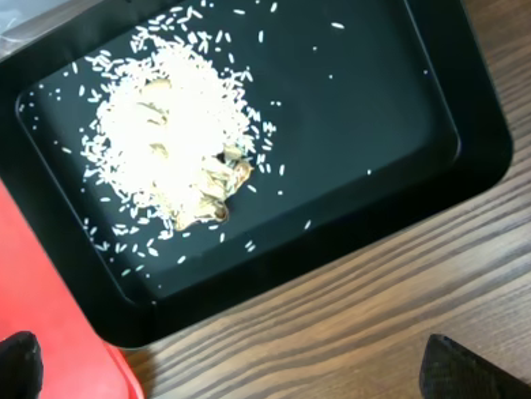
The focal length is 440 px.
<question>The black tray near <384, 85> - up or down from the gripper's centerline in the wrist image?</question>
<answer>Up.</answer>
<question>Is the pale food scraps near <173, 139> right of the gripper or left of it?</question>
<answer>Left.</answer>
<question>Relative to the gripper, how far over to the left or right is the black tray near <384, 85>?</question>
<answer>9.4 cm to the right.</answer>
